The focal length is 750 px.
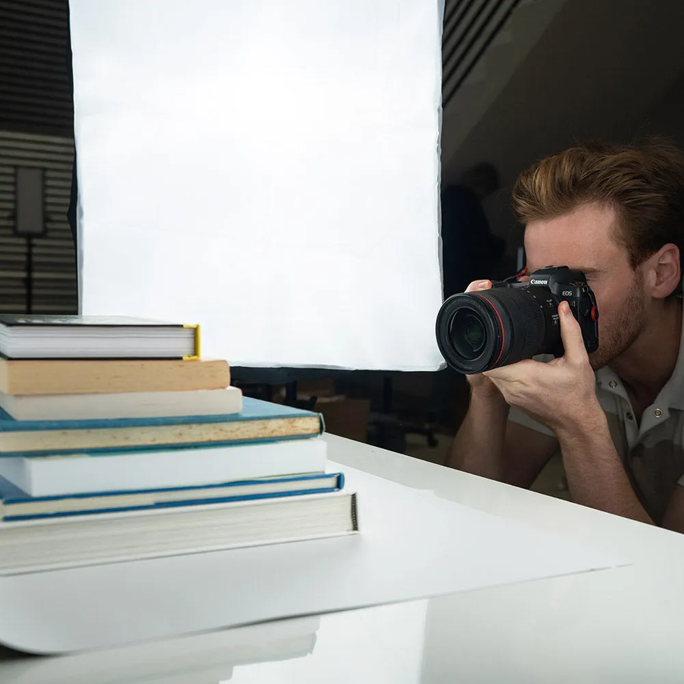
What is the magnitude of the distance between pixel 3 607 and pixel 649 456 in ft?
3.52

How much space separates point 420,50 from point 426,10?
7 centimetres

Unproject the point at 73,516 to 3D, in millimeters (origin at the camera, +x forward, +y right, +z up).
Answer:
(458, -163, -106)

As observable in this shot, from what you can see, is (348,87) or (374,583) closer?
(374,583)

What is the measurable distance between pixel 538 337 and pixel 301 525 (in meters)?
0.58

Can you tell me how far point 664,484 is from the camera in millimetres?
1203

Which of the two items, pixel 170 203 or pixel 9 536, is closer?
pixel 9 536

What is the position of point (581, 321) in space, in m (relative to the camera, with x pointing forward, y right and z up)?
(1.07, 0.34, 0.03)

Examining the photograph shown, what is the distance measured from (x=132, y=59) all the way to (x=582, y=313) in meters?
0.89

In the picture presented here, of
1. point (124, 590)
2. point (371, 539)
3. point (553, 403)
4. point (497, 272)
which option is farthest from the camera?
point (497, 272)

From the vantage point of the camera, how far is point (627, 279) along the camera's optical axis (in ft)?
3.93

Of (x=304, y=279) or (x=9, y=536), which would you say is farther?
(x=304, y=279)

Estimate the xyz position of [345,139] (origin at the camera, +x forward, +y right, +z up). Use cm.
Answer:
(143, 1, 38)

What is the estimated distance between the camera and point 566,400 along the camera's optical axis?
1061mm

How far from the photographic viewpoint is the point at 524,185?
122 centimetres

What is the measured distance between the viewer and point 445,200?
139 centimetres

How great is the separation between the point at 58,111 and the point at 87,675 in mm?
1186

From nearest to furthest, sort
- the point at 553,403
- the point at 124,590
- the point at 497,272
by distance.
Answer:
the point at 124,590
the point at 553,403
the point at 497,272

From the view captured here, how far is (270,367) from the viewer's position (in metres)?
1.45

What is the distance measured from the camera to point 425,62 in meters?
1.38

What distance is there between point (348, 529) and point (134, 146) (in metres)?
1.01

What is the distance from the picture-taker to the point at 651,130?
109cm

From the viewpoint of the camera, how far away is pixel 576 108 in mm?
1158
